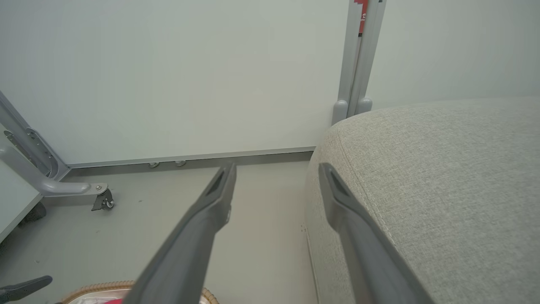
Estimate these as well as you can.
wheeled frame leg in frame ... yes
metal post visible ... yes
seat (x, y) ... [442, 190]
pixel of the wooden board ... no wooden board visible
